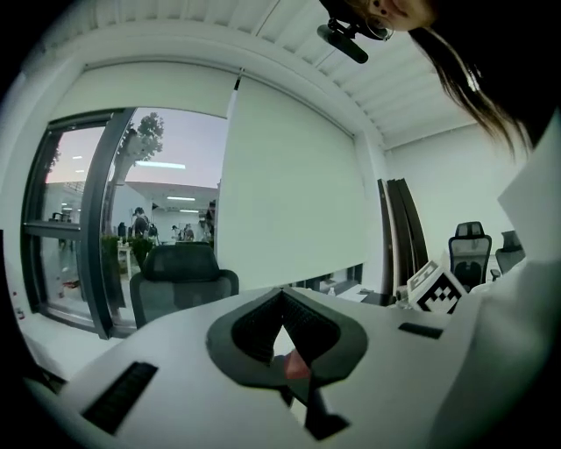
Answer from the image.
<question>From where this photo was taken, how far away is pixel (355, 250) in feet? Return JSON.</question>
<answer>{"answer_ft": 4.6}</answer>
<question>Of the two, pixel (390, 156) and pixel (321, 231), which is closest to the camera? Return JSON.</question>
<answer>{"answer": "pixel (321, 231)"}</answer>
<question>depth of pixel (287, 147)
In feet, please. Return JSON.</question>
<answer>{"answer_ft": 3.3}</answer>
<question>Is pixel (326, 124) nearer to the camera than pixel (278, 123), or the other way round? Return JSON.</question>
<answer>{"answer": "pixel (278, 123)"}</answer>
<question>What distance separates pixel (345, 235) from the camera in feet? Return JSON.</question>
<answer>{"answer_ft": 4.3}</answer>
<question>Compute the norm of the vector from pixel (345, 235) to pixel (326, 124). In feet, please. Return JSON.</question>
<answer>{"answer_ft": 4.6}</answer>
